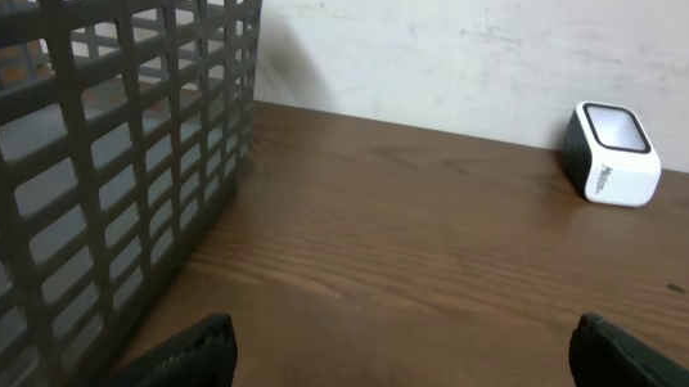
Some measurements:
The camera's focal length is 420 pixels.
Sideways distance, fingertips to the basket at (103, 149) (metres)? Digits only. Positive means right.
-0.130
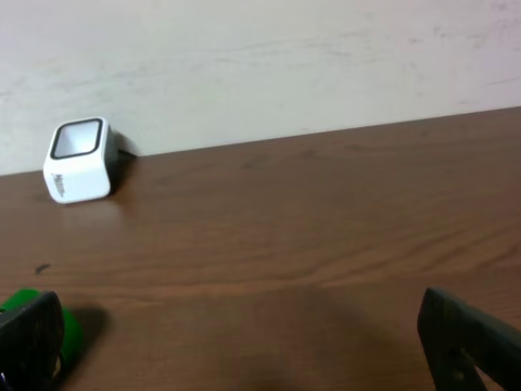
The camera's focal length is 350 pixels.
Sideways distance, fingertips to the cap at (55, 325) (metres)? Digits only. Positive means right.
-0.046
